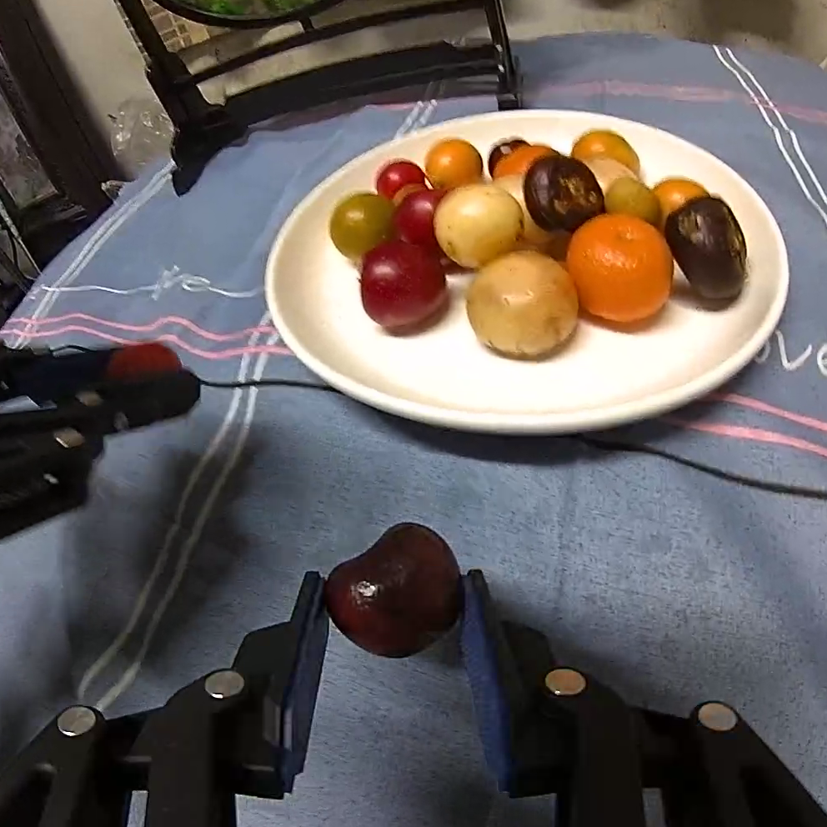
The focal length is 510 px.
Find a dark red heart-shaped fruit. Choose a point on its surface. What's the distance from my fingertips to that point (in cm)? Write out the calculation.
Where the fingertips would meet: pixel (401, 598), depth: about 12.9 cm
Dark red heart-shaped fruit: pixel (394, 588), depth: about 11.3 cm
Ahead = object depth - fingertip depth = 11.3 - 12.9 = -1.6 cm
Right of the fingertips: about -0.2 cm
Down from the fingertips: about -0.7 cm
Straight-line distance = sqrt(ahead^2 + right^2 + down^2) = sqrt((-1.6)^2 + (-0.2)^2 + (-0.7)^2) = 1.8 cm
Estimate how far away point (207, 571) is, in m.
0.201
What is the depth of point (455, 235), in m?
0.196
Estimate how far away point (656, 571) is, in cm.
14.9
